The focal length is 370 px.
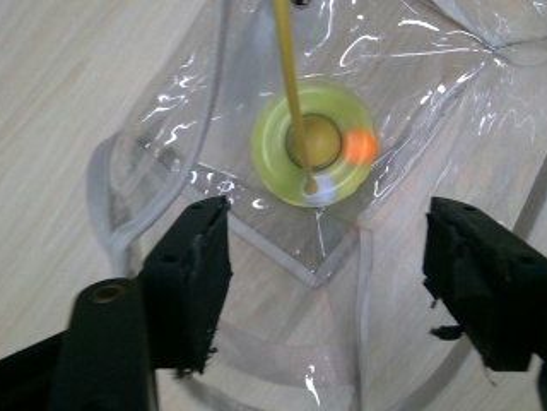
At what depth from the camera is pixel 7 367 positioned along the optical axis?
0.213ft

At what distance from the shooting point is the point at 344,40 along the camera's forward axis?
0.978 ft

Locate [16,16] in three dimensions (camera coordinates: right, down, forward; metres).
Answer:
(-0.211, -0.155, 0.316)

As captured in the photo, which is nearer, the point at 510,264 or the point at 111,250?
the point at 510,264

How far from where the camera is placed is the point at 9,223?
32.4cm

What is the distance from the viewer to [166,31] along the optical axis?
0.308 metres

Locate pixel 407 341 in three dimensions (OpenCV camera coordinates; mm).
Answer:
(113, 115, 306)

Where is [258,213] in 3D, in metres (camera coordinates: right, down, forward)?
(-0.011, 0.006, 0.307)

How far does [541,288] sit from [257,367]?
28.4 cm

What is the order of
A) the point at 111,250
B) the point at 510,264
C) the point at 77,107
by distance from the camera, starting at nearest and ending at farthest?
the point at 510,264
the point at 111,250
the point at 77,107

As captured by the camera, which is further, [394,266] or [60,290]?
[60,290]

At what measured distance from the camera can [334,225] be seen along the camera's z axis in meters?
0.303

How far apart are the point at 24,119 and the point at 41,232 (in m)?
0.095

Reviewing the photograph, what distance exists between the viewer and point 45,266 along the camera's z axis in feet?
1.063

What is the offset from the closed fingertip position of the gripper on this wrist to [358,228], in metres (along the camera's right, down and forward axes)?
(0.054, 0.012, 0.191)

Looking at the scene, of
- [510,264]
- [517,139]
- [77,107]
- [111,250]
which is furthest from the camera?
[77,107]

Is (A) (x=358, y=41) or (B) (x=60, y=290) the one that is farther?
(B) (x=60, y=290)

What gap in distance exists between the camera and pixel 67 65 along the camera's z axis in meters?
0.315

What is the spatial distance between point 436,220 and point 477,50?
0.267 m

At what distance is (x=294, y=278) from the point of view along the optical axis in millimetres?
309

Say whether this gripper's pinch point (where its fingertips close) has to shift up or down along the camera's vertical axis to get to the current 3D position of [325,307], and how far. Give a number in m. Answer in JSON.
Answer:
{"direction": "down", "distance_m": 0.078}

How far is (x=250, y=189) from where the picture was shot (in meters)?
0.307

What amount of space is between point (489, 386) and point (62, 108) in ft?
1.404

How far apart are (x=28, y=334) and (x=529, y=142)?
17.77 inches

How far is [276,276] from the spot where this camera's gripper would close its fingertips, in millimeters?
205

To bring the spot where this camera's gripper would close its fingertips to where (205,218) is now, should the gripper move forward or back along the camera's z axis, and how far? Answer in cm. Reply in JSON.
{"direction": "back", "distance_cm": 1.9}

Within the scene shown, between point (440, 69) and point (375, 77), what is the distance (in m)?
0.054
